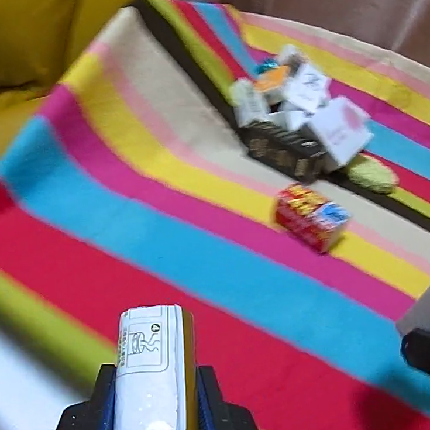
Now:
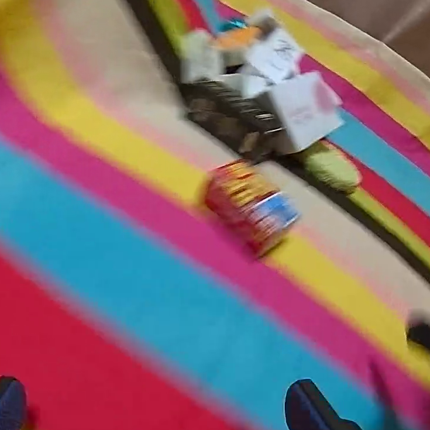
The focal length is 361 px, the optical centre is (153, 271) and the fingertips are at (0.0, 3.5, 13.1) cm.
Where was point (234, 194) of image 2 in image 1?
[297, 208]
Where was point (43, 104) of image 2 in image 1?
[138, 162]
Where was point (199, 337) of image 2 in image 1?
[291, 315]
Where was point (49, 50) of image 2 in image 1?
[132, 118]
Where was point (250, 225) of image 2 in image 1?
[313, 228]
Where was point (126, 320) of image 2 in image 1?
[241, 311]
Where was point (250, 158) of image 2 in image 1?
[305, 180]
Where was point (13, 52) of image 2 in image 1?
[105, 123]
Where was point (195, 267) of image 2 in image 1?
[278, 266]
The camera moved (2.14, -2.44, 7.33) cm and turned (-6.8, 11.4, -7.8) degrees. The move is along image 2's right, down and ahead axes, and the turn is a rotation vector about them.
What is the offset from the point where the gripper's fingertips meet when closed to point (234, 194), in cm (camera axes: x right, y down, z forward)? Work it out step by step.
Same point in image 1: (297, 208)
Lens distortion: too large to triangulate
Depth by eye ≈ 22.3 cm
Right of the camera ≈ 5.2 cm
Down from the camera ≈ -4.9 cm
From the fingertips = (right, down, depth) - fingertips = (5.2, -4.9, 22.3) - (0.0, 3.5, 13.1) = (5.2, -8.4, 9.2) cm
Between the fingers? no
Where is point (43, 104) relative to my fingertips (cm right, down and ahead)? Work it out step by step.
Same point in image 1: (138, 162)
Lens distortion: too large to triangulate
Depth by eye ≈ 25.7 cm
Right of the camera ≈ -8.9 cm
Down from the camera ≈ -13.4 cm
From the fingertips = (right, down, depth) - fingertips = (-8.9, -13.4, 25.7) - (0.0, 3.5, 13.1) = (-8.9, -16.9, 12.6) cm
Between the fingers? no
